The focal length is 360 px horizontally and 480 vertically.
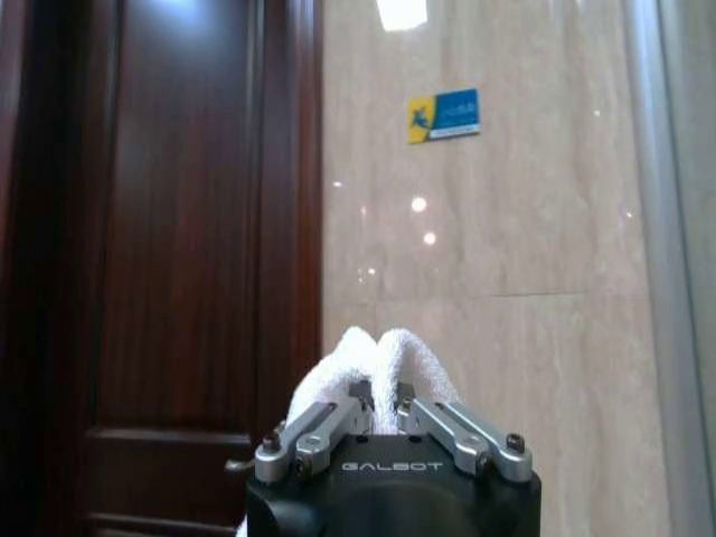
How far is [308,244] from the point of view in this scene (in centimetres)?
64.6

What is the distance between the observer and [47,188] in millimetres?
893

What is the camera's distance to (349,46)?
0.69 meters

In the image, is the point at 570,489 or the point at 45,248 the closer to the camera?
the point at 570,489

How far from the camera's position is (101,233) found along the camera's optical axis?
90.6 centimetres

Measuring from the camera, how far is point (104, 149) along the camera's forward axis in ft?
3.05

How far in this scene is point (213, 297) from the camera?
815 millimetres

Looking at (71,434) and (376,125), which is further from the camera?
(71,434)

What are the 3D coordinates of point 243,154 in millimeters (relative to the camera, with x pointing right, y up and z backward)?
(-278, 207, -838)

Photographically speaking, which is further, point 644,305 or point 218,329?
point 218,329

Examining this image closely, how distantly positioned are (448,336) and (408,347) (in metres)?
0.40

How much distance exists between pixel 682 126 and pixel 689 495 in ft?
1.23

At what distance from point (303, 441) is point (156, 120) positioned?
992mm

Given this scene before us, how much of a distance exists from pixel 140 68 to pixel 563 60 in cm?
99.5

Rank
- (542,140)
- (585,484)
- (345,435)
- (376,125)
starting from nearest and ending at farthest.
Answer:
(345,435), (585,484), (542,140), (376,125)

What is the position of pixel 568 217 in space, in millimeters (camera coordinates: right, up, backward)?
(328, 66, -566)

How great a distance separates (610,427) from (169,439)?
0.85 meters

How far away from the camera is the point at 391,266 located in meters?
0.62

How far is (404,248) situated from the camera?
2.040ft

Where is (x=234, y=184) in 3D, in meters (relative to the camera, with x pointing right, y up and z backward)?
(-0.299, 0.156, -0.835)

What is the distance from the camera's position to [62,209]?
921 mm

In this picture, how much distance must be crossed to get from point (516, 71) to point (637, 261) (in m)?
0.30

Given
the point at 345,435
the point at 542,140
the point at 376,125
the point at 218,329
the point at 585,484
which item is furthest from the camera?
the point at 218,329
